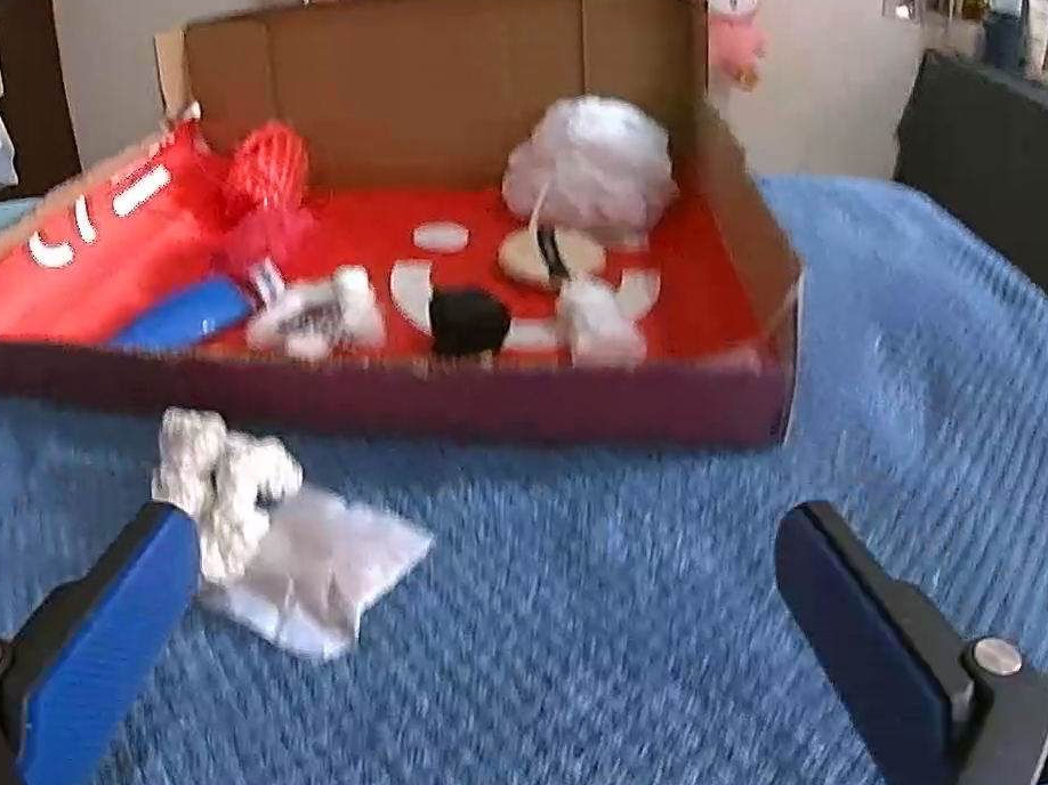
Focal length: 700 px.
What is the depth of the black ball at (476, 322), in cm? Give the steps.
True span ≈ 3.1 cm
Endpoints: (431, 324), (511, 321)
Span in the image = √((511 - 431)² + (324 - 321)²) = 80 px
Depth = focal length × true span / span in the image = 700 × 3.1 / 80 = 27.1 cm
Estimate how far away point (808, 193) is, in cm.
44.9
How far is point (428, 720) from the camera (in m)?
0.153
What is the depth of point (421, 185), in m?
0.468
